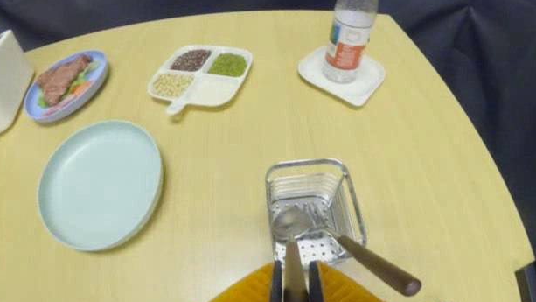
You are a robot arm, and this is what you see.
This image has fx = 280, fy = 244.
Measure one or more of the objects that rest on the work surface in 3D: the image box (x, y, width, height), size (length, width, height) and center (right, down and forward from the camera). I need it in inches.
1. white divided dish: [147, 45, 106, 71], [7.2, 6.4, 0.7], [-4.6, -5.4, 18.3] in

